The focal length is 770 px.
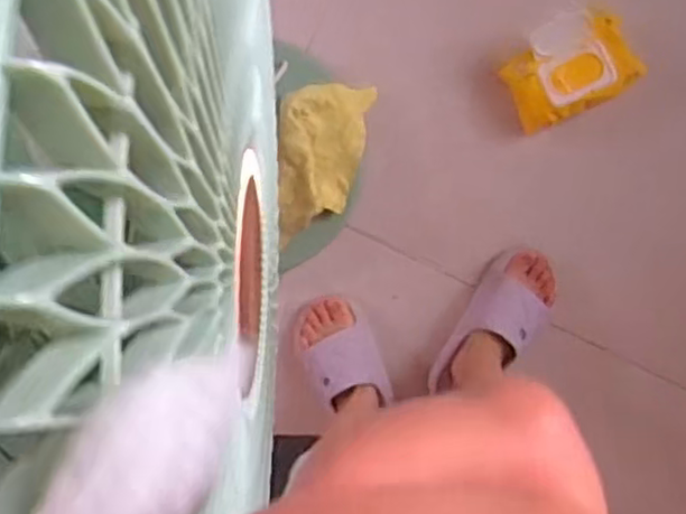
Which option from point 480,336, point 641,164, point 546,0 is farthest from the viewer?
point 641,164

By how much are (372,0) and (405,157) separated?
21.8cm

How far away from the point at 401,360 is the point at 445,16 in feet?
1.58

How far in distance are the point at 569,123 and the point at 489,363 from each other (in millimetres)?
495

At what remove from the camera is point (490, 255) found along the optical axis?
41.46 inches

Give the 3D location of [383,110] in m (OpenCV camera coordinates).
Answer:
(0.058, -0.206, 1.061)

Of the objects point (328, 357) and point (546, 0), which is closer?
point (546, 0)

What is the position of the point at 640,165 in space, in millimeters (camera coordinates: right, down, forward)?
(481, -148, 1193)

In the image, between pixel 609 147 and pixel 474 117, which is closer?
pixel 474 117

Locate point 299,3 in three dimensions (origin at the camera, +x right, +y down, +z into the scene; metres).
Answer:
(-0.059, -0.350, 1.045)

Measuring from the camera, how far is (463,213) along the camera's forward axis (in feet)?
3.45

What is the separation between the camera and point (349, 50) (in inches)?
41.38

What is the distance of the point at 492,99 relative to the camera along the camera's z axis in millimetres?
1003

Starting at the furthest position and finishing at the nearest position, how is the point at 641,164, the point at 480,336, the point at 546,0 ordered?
the point at 641,164, the point at 480,336, the point at 546,0

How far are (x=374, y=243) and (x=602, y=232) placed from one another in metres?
0.45

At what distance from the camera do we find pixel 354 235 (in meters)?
1.09

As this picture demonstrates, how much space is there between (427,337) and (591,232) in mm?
400

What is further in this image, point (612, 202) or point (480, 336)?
point (612, 202)

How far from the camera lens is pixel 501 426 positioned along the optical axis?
99 mm

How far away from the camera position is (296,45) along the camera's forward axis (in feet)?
3.49

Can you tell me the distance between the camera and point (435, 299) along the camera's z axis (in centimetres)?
108.6

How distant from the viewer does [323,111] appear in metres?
1.02

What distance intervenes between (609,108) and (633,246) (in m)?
0.23
